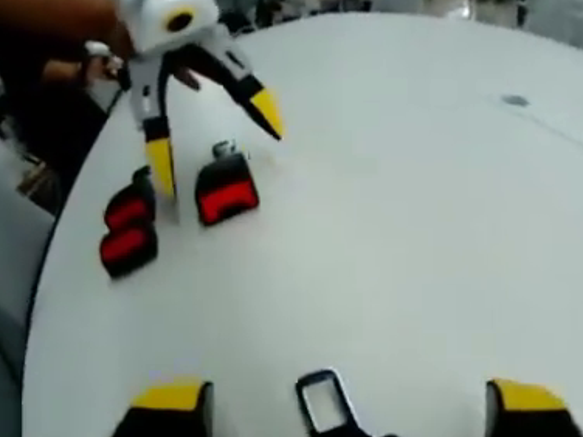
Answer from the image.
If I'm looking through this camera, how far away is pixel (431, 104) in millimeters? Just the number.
355
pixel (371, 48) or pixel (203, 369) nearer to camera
pixel (203, 369)
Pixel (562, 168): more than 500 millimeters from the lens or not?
no
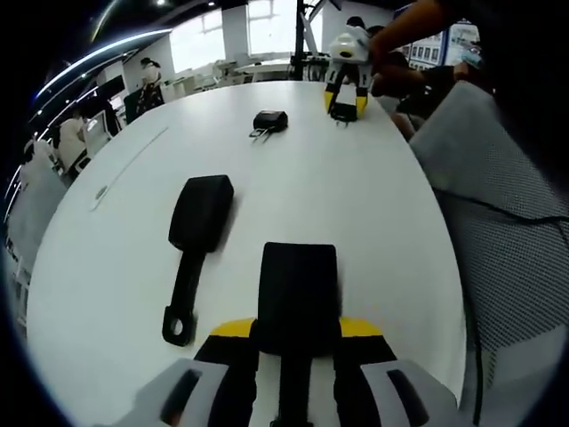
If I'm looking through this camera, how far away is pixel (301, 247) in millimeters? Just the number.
112
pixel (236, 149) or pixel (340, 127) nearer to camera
pixel (236, 149)
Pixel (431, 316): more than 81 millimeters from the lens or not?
yes
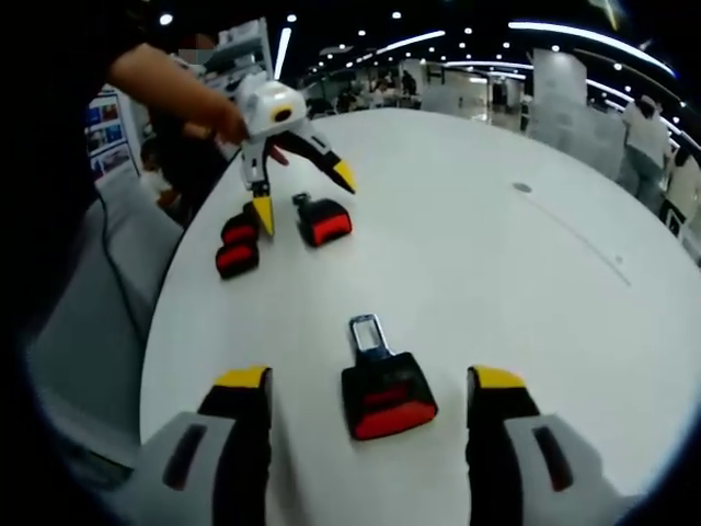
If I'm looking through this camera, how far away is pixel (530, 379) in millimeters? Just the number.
117
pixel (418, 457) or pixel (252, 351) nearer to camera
pixel (418, 457)
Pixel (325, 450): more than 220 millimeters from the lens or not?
no
